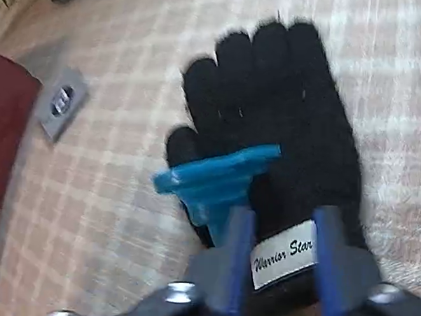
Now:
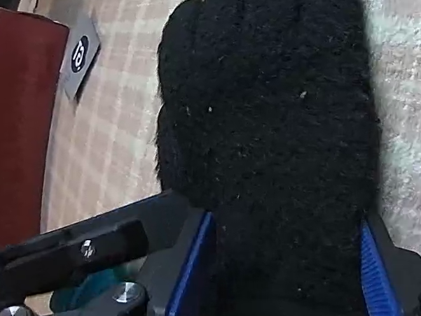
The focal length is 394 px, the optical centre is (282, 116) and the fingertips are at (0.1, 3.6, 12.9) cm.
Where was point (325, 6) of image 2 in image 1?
[309, 59]
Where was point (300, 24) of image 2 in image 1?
[293, 69]
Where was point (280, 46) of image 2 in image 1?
[280, 83]
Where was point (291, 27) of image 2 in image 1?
[287, 70]
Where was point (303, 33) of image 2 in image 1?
[295, 75]
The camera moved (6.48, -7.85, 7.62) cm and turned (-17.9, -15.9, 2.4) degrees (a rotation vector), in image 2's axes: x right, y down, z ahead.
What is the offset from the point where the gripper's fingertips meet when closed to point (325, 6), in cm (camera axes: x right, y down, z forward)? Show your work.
Same point in image 1: (309, 59)
Lens distortion: small
Without the rotation = (309, 59) rotated by (17.9, 15.9, -2.4) degrees = (428, -90)
Disparity in x = 428 - 325 = 103 px
Pixels from centre = 428 - 282 = 146 px
Depth = (focal length * move right - pixels from centre * move ahead) / disparity = (394 * 6.48 - 146 * 7.62) / 103 = (2553.12 - 1112.52) / 103 = 1440.6 / 103 = 14.0 cm
Right of the camera = (x - centre x) * depth / focal length = (325 - 282) * 14.0 / 394 = 1.5 cm
Down from the camera = (y - centre y) * depth / focal length = (6 - 116) * 14.0 / 394 = -3.9 cm
Offset = (right, down, depth) - fingertips = (1.5, -3.9, 14.0) - (0.1, 3.6, 12.9) = (1.4, -7.5, 1.1) cm
Would the fingertips close on that exact spot? no
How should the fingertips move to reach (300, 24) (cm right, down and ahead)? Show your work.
Same point in image 1: (293, 69)
Lens distortion: small
Without the rotation = (293, 69) rotated by (17.9, 15.9, -2.4) degrees = (409, -75)
Disparity in x = 409 - 300 = 109 px
Pixels from centre = 409 - 282 = 127 px
Depth = (focal length * move right - pixels from centre * move ahead) / disparity = (394 * 6.48 - 127 * 7.62) / 109 = (2553.12 - 967.74) / 109 = 1585.38 / 109 = 14.5 cm
Right of the camera = (x - centre x) * depth / focal length = (300 - 282) * 14.5 / 394 = 0.7 cm
Down from the camera = (y - centre y) * depth / focal length = (24 - 116) * 14.5 / 394 = -3.4 cm
Offset = (right, down, depth) - fingertips = (0.7, -3.4, 14.5) - (0.1, 3.6, 12.9) = (0.6, -7.0, 1.6) cm
Would the fingertips close on that exact spot? no
